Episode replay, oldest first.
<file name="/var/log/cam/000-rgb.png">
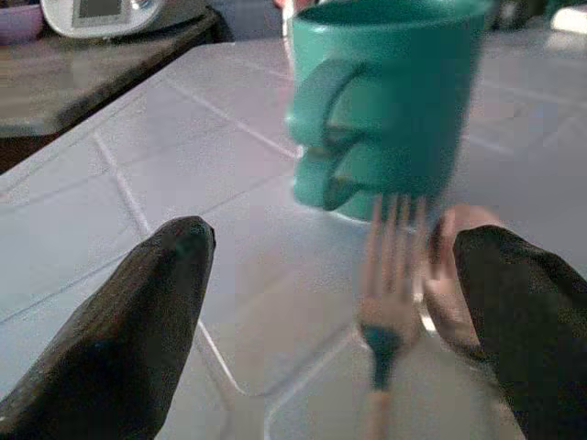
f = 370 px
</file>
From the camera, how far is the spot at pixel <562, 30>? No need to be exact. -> 45 cm
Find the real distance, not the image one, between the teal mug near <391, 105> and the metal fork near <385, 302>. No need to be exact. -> 7 cm
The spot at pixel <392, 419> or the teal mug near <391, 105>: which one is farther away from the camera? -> The teal mug near <391, 105>
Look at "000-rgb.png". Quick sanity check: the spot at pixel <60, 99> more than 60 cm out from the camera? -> Nope
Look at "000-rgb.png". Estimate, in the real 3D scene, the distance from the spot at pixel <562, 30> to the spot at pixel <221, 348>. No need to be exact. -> 55 cm
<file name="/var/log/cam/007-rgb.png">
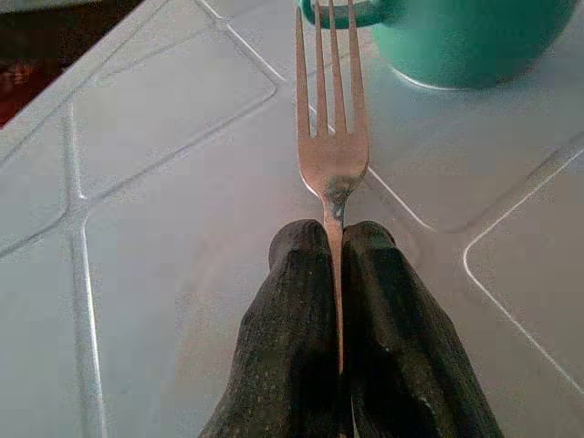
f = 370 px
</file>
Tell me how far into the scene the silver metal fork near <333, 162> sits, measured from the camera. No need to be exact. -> 12 cm
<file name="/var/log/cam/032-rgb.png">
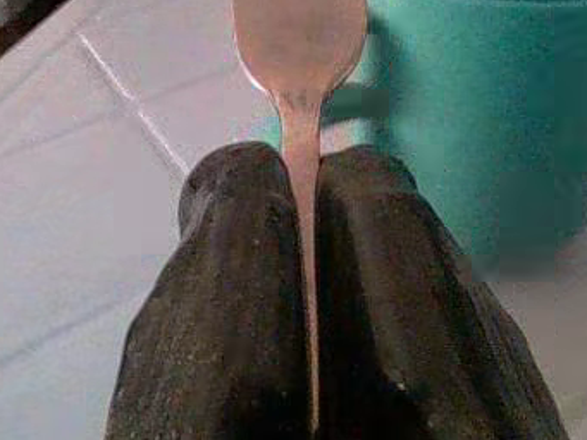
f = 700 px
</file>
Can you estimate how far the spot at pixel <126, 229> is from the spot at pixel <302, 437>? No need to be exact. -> 19 cm
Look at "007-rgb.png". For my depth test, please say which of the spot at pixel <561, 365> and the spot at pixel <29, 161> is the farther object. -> The spot at pixel <29, 161>
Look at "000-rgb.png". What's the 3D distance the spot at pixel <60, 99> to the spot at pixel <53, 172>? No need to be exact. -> 21 cm
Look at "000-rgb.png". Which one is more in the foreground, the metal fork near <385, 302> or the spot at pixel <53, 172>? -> The metal fork near <385, 302>
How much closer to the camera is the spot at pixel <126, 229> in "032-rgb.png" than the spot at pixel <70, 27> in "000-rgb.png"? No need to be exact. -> 46 cm
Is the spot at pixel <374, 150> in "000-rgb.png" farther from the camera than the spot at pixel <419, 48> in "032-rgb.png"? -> Nope
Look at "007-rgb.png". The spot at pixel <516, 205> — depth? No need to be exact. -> 11 cm
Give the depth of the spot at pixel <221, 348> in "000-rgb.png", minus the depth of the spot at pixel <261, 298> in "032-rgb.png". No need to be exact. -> 7 cm
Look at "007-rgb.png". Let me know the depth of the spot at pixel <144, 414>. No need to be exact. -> 9 cm
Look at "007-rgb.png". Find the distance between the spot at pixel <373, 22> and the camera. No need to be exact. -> 14 cm
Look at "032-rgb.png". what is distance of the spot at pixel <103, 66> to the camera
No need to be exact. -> 34 cm
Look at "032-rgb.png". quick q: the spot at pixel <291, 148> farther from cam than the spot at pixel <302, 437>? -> Yep
